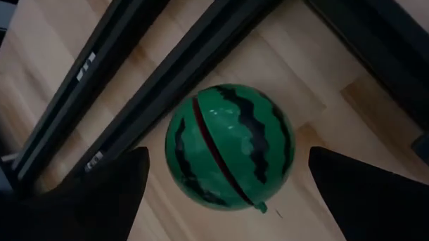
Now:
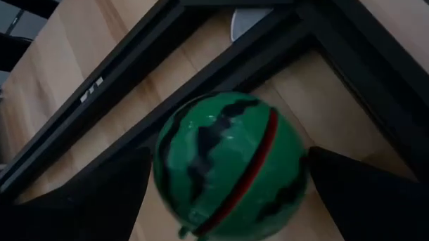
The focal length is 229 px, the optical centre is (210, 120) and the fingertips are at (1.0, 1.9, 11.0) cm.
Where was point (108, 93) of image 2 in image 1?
[102, 67]
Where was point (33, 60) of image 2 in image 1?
[15, 49]
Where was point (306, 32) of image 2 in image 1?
out of view
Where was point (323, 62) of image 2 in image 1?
[303, 4]
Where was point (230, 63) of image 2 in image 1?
[217, 18]
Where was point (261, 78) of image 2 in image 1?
[247, 27]
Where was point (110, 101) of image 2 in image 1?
[106, 74]
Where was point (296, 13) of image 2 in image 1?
out of view
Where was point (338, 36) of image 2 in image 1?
out of view
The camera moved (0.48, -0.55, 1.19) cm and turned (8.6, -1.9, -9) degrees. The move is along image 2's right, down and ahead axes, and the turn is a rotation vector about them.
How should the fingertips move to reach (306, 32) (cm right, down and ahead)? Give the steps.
Same point in image 1: out of view, so can't triangulate
Depth ≈ 9.8 cm
Right of the camera = (x − centre x) × depth / focal length = (306 − 210) × 9.8 / 229 = 4.1 cm
Down from the camera = (y − centre y) × depth / focal length = (32 − 120) × 9.8 / 229 = -3.8 cm
From the fingertips = (right, down, depth) − fingertips = (4.1, -3.8, 9.8) − (1.0, 1.9, 11.0) = (3.1, -5.7, -1.2) cm
Between the fingers? no
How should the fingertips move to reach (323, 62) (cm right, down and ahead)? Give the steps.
Same point in image 1: (303, 4)
Lens distortion: small
Without the rotation = (303, 4) rotated by (-8.6, 1.9, 9) degrees = (320, 58)
Shift in y = 58 − 62 = -4 px, too small to triangulate
Depth ≈ 11.2 cm
Right of the camera = (x − centre x) × depth / focal length = (323 − 210) × 11.2 / 229 = 5.5 cm
Down from the camera = (y − centre y) × depth / focal length = (62 − 120) × 11.2 / 229 = -2.8 cm
From the fingertips = (right, down, depth) − fingertips = (5.5, -2.8, 11.2) − (1.0, 1.9, 11.0) = (4.5, -4.7, 0.2) cm
Between the fingers? no
